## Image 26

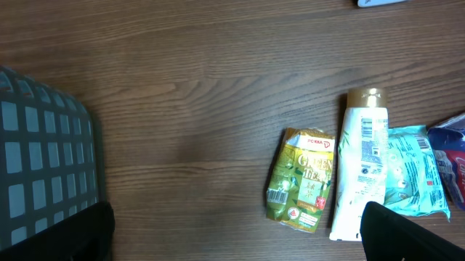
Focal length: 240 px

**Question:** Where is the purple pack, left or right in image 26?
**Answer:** right

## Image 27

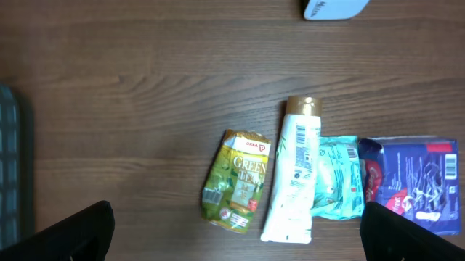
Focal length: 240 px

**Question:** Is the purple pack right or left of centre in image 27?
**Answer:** right

